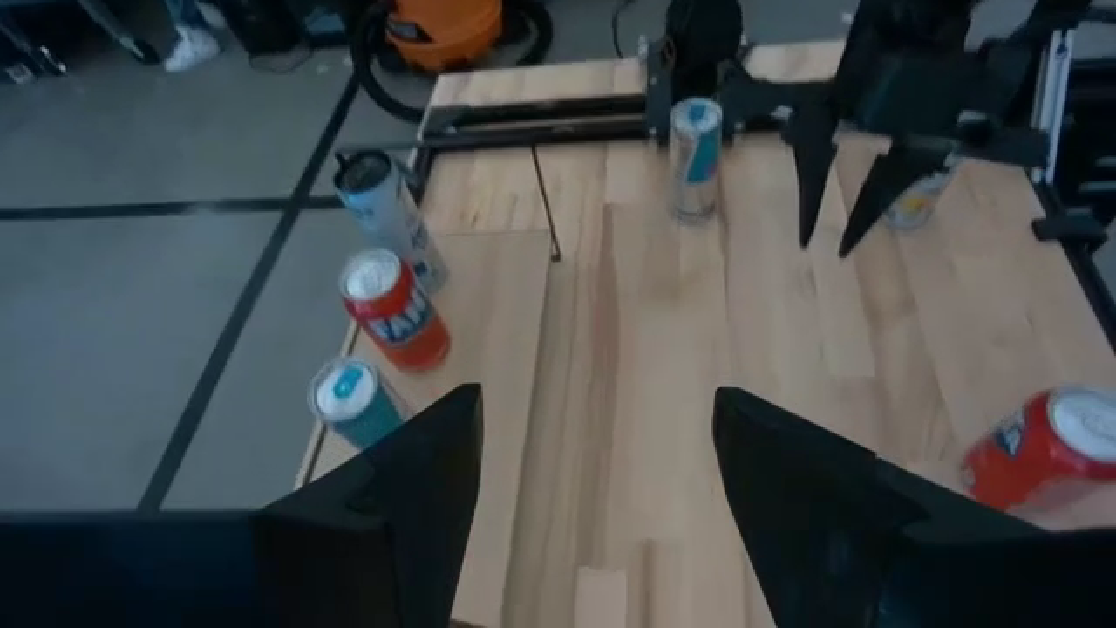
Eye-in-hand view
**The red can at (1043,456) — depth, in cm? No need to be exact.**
37 centimetres

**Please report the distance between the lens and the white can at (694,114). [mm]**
579 millimetres

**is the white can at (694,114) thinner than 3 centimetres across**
no

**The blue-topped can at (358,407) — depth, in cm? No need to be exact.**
39 centimetres

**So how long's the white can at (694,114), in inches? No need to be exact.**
5 inches

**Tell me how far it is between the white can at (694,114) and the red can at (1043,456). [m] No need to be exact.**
0.41 metres

